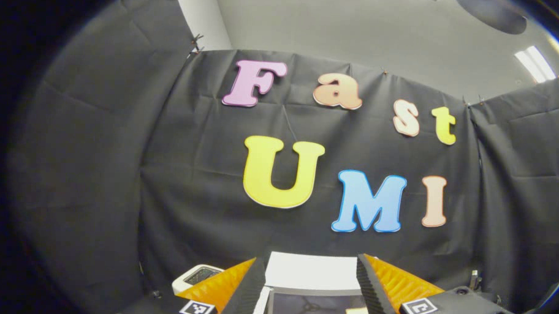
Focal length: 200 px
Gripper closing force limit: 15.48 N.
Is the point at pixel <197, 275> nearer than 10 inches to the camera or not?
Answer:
no
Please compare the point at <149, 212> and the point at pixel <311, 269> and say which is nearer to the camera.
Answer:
The point at pixel <311, 269>, by the look of it.
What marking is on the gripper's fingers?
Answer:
Square black-and-white markers
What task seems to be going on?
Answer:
Unclear; no object is clearly being handled
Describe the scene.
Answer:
A wide-angle view shows dark cloth hung up like a backdrop, with large colourful letters on it. A gripper with orange-yellow fingers and square black-and-white markers is at the bottom edge. A pale ceiling with a bright light is visible above the cloth.
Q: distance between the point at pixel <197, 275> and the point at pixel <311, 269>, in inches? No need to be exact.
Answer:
It comes to 15 inches.
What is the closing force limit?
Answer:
The closing force limit is 15.48 N.
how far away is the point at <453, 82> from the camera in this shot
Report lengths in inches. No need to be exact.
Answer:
Approximately 64 inches.
